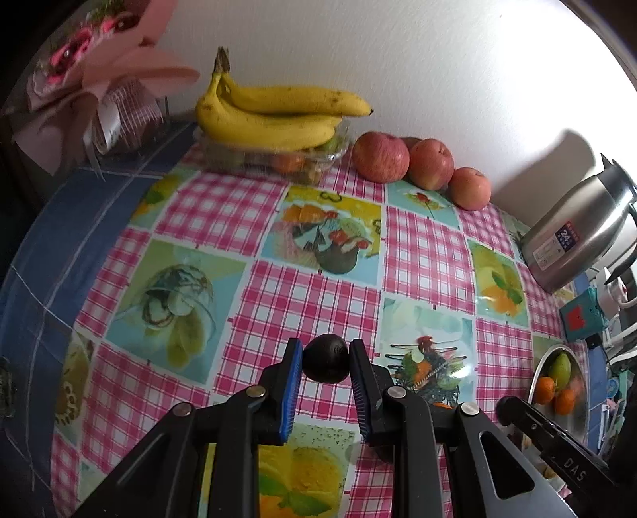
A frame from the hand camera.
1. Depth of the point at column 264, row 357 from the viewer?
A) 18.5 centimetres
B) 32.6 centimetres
A
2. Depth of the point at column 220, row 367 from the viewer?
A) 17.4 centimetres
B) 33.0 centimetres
A
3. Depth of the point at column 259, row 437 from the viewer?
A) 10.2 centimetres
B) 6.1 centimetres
B
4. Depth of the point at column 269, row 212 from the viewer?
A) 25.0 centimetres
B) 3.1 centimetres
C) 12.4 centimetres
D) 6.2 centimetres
A
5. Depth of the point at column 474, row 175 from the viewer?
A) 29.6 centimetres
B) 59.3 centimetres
A
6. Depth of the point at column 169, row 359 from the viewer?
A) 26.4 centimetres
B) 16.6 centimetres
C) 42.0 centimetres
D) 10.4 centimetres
B
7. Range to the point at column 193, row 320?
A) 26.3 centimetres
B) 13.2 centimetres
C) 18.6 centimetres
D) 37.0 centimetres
C
